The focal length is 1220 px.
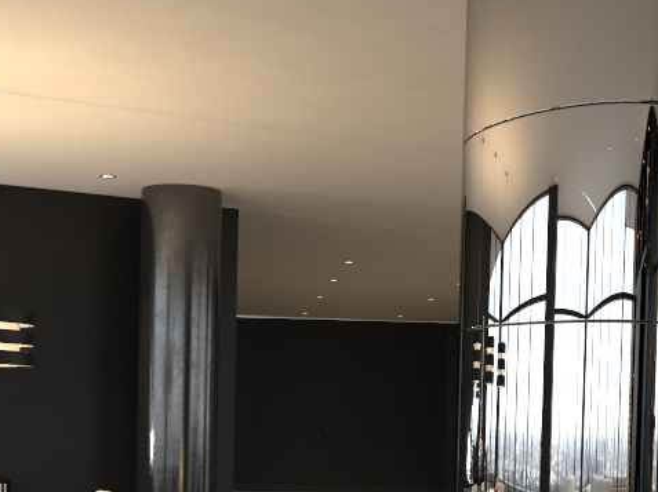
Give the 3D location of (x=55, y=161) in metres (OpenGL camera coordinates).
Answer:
(-1.68, 0.51, -7.65)

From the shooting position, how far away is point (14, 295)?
8338 mm

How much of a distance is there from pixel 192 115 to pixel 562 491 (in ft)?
11.9

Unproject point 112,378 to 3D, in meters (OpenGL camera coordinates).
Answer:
(-1.54, -0.93, -8.59)

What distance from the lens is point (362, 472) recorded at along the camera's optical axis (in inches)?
745

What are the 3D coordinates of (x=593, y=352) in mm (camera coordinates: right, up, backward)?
(726, -291, -3359)

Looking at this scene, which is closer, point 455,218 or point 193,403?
point 193,403

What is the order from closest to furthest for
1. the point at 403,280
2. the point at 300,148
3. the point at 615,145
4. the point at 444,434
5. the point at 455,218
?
the point at 615,145 → the point at 300,148 → the point at 455,218 → the point at 403,280 → the point at 444,434

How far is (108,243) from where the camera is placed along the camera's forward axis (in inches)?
342

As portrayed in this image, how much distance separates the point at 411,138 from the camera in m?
6.86

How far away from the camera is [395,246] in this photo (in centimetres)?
1099

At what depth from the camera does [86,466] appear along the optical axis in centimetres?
842

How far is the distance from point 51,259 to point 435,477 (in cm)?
1166

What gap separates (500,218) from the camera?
364 centimetres

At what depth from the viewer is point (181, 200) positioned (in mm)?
8264

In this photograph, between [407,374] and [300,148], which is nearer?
[300,148]

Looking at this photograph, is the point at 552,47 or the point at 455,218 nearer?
the point at 552,47

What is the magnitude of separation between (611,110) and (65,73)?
3.03 metres

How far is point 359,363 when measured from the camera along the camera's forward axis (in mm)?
19157

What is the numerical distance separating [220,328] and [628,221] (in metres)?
5.88

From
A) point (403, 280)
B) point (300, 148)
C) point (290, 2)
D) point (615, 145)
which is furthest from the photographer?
point (403, 280)

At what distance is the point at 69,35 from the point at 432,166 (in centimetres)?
297

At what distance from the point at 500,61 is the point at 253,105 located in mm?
2645
